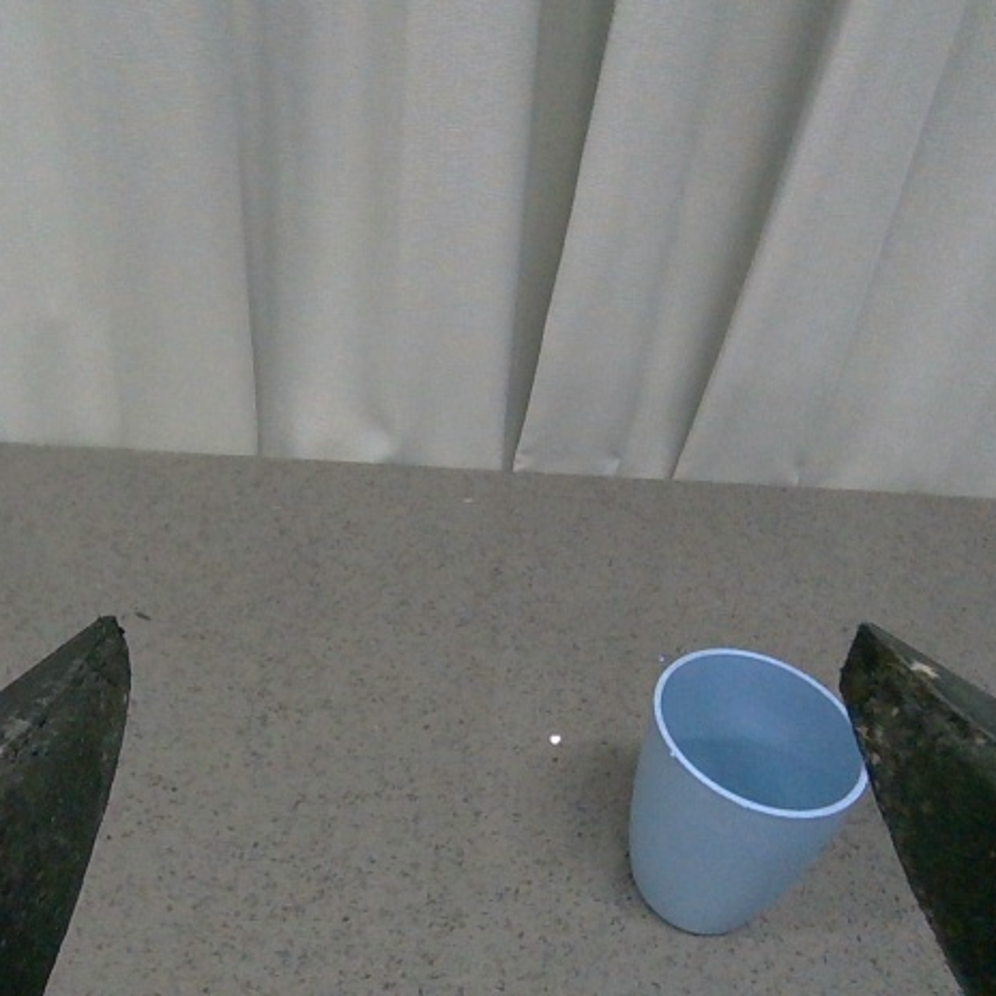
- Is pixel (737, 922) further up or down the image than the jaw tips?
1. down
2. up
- 1
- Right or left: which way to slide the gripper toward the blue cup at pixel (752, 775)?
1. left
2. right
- 2
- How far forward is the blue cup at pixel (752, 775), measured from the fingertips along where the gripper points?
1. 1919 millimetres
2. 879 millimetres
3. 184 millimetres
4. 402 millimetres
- 3
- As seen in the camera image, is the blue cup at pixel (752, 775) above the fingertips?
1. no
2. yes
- 1
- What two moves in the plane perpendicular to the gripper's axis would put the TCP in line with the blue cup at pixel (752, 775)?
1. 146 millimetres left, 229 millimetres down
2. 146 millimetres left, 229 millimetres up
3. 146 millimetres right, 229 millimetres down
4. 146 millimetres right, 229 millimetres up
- 3
